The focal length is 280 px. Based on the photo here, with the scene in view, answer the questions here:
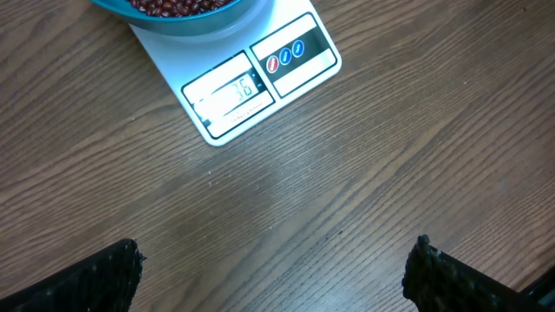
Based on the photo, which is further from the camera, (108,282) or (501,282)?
(501,282)

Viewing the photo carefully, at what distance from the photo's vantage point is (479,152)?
30.4 cm

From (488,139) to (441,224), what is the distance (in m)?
0.107

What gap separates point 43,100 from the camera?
0.838 ft

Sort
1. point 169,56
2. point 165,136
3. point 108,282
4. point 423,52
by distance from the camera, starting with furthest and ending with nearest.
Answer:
point 423,52, point 165,136, point 169,56, point 108,282

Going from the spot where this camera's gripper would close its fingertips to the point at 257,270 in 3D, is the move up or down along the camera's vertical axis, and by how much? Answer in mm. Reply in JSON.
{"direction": "down", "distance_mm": 78}

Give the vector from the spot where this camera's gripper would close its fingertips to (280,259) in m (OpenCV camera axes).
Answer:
(0.003, 0.068, 0.182)

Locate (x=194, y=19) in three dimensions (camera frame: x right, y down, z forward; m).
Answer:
(-0.055, -0.090, 0.184)

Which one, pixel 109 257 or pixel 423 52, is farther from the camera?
pixel 423 52

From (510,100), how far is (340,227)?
0.238 metres

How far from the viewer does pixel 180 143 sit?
269mm

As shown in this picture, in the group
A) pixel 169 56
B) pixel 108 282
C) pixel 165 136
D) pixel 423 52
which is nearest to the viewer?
pixel 108 282

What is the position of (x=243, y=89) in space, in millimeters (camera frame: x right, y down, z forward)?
(-32, -61, 258)

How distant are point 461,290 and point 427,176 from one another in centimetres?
25.3

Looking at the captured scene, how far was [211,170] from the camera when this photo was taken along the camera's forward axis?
0.271 metres

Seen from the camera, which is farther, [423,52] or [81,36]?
[423,52]

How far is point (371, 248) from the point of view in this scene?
0.945 feet

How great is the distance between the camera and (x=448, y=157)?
0.299m

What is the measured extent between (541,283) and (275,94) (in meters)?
0.352

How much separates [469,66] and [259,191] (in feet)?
0.867

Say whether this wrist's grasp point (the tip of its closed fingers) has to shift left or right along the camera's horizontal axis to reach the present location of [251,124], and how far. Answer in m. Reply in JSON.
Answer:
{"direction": "left", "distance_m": 0.024}

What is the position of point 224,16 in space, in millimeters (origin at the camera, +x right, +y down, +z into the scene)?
(-39, -102, 204)

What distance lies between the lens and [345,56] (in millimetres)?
289

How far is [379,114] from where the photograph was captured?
292 mm

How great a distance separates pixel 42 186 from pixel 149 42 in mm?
163

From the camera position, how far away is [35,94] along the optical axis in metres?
0.255

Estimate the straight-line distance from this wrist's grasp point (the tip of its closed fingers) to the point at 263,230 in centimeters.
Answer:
18.5
